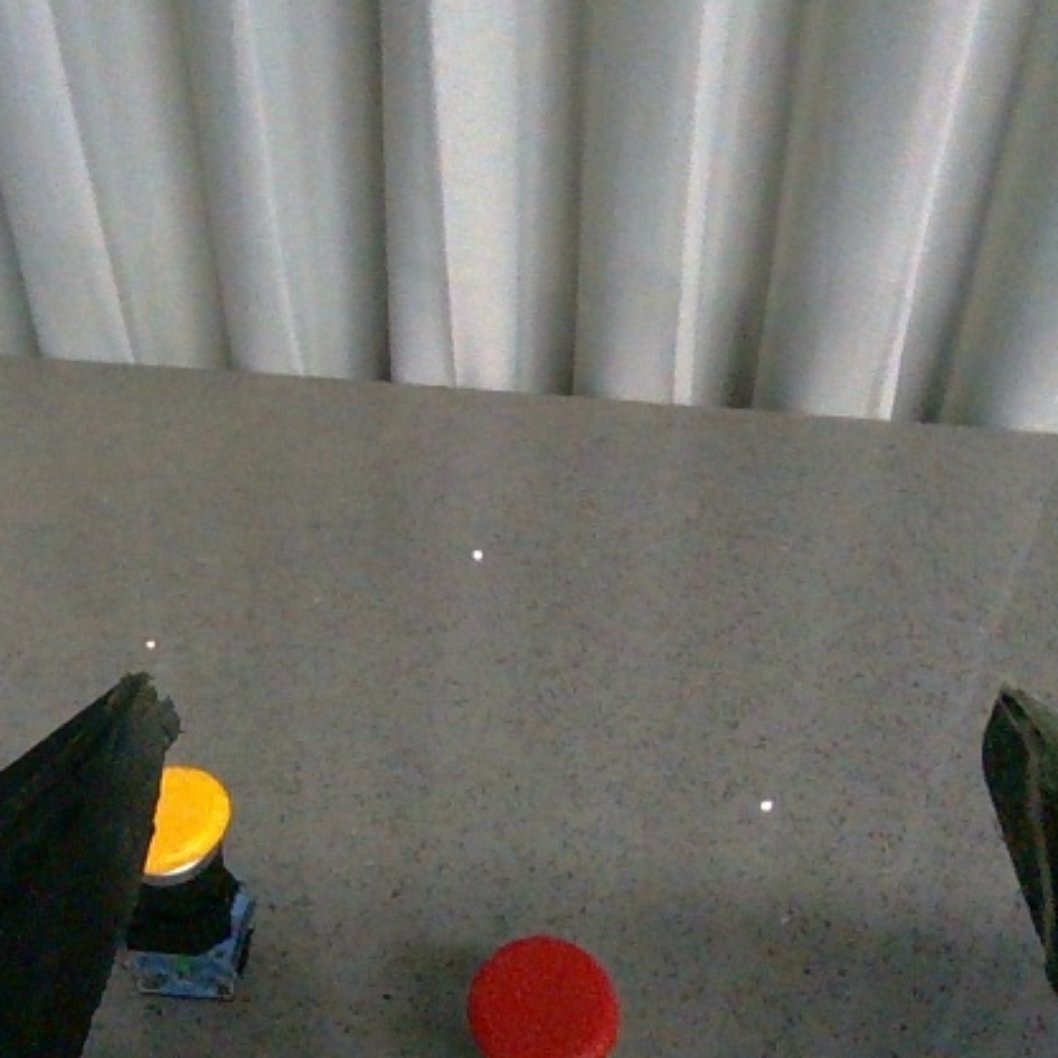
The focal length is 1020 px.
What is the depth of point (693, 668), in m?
0.473
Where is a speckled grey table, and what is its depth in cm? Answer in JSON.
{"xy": [678, 615], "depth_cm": 50.9}
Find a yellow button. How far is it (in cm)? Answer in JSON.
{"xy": [189, 825], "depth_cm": 30.2}
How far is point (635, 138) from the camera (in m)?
0.620
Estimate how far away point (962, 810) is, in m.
0.397
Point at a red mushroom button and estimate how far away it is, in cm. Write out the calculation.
Location: (544, 1005)
Endpoints: (468, 1014), (620, 1014)
Size in the image = 620 − 468 = 152 px
True size ≈ 3.9 cm
Distance from the camera = focal length × true size / size in the image = 1020 × 3.9 / 152 = 26.2 cm
